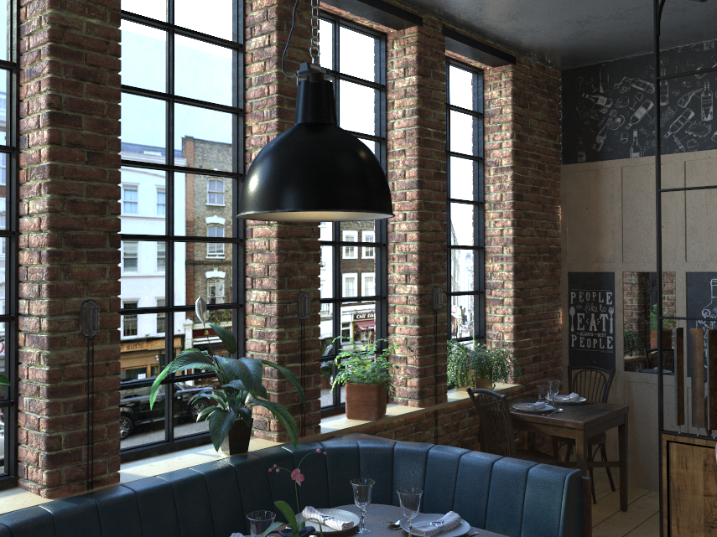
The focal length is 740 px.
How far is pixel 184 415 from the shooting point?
11.8 feet

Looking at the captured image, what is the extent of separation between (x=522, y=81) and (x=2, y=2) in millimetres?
3893

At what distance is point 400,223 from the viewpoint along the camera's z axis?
4711mm

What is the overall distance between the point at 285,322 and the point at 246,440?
62cm

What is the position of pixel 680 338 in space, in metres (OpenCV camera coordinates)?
(1.65, 0.36, 3.91)

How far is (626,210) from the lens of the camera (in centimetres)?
583

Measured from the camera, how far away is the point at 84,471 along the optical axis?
2870mm

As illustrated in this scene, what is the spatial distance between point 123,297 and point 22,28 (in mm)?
1221

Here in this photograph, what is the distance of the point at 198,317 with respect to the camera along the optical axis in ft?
12.0

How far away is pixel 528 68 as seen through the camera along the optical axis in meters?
5.77

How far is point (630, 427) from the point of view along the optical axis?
19.1 ft

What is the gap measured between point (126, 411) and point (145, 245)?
30.3 inches

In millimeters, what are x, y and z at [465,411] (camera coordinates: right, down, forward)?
(719, 961, 5031)

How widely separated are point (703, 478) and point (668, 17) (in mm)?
2931

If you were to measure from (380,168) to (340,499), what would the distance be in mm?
1845

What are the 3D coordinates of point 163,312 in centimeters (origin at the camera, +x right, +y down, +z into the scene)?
(-93, 21, 346)

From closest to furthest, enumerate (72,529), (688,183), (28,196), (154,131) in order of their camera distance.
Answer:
1. (72,529)
2. (28,196)
3. (154,131)
4. (688,183)

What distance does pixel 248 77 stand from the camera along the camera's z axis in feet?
12.6

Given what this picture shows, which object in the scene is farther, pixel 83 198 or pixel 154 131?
pixel 154 131

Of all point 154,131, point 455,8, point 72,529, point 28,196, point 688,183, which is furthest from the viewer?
point 688,183

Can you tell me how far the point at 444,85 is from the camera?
15.9 feet

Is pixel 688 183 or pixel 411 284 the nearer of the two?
pixel 411 284

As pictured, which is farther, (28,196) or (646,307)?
(646,307)
